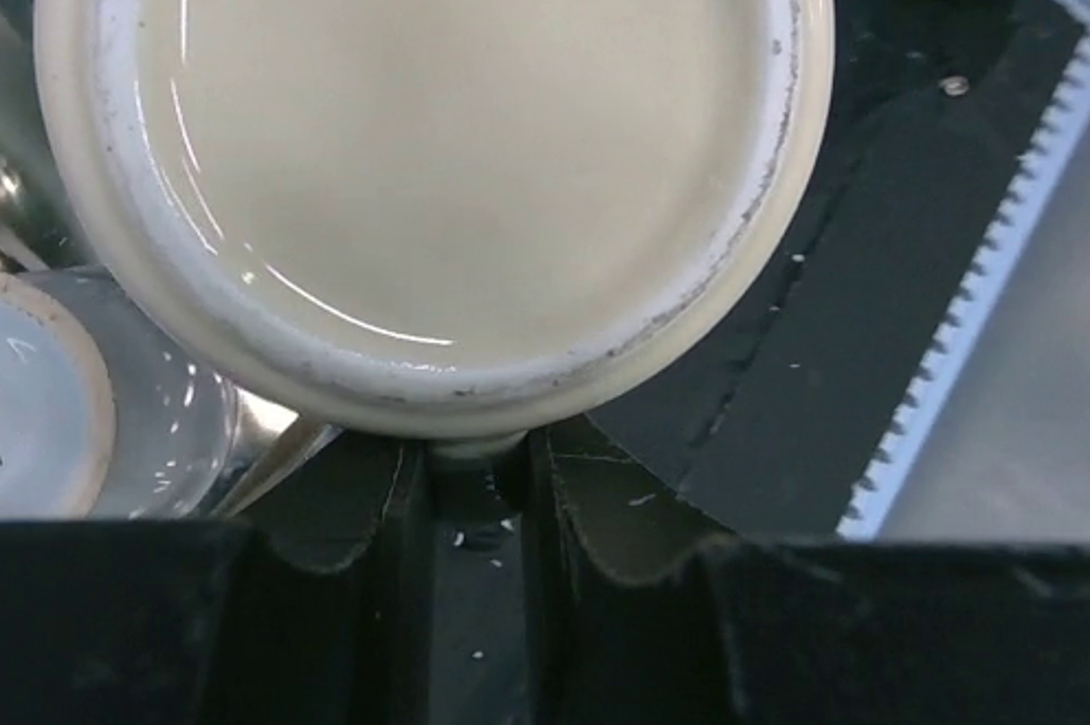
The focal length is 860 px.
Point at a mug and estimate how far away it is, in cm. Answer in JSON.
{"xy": [436, 38], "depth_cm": 8.4}
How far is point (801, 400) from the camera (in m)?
0.287
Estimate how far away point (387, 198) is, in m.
0.087
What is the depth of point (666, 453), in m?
0.280
